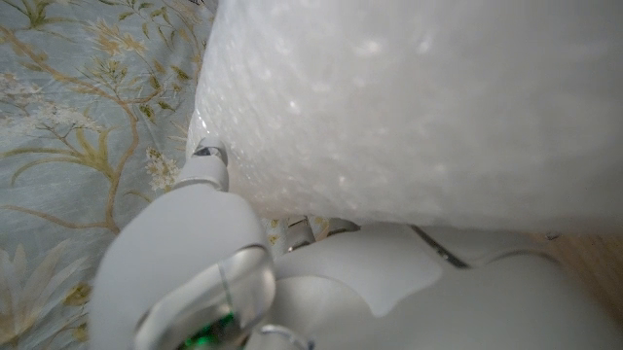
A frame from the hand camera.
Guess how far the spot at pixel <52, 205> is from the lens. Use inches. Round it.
Roughly 12 in.
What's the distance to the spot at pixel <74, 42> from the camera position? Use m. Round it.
The spot at pixel <74, 42> sits about 0.43 m away.
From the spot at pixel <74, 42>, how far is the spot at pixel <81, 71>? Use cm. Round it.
About 7 cm.
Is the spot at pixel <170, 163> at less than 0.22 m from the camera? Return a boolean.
False
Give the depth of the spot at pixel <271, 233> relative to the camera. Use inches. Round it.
That's 22 in.
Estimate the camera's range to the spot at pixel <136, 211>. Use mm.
It's roughly 387 mm from the lens.
